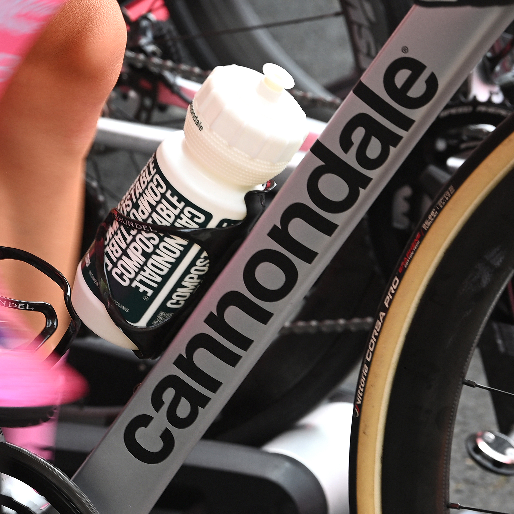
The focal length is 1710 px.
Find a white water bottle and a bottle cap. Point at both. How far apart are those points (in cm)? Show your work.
White water bottle: at (189, 199), depth ≈ 120.1 cm
Bottle cap: at (245, 123), depth ≈ 116.8 cm
Offset in the image plane ≈ 6.0 cm
Depth offset = 120.1 - 116.8 = 3.3 cm
Straight-line distance = sqrt(offset in the image plane^2 + depth offset^2) = sqrt(6.0^2 + 3.3^2) = 6.8 cm
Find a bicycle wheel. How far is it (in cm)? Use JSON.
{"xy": [427, 444], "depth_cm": 120.6}
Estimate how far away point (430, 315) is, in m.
1.182
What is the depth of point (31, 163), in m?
1.326
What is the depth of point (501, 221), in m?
1.151
